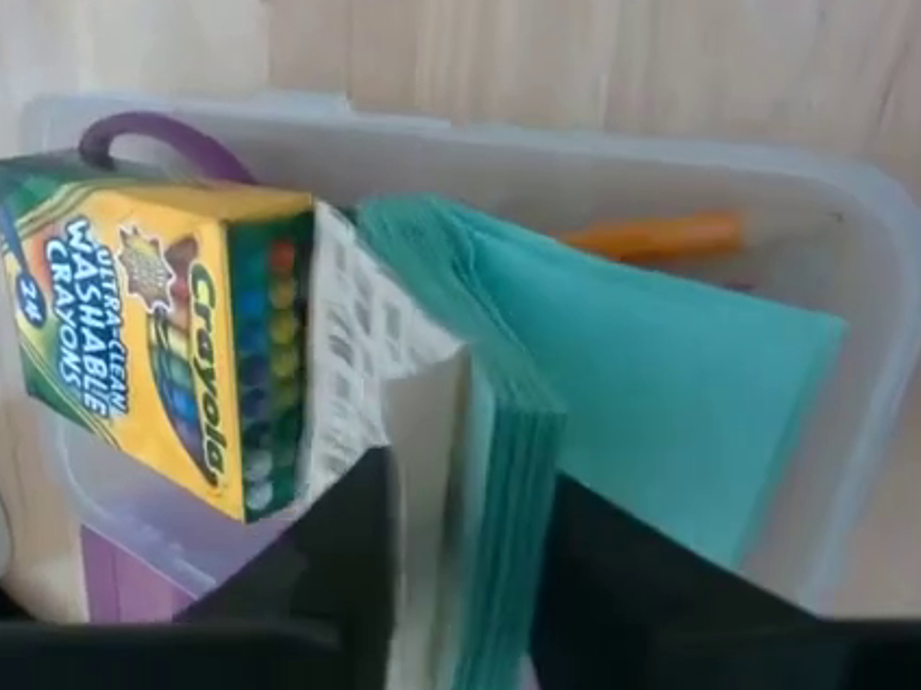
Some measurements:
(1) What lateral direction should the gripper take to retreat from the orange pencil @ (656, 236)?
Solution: left
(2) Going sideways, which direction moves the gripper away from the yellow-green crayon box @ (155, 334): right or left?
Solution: right
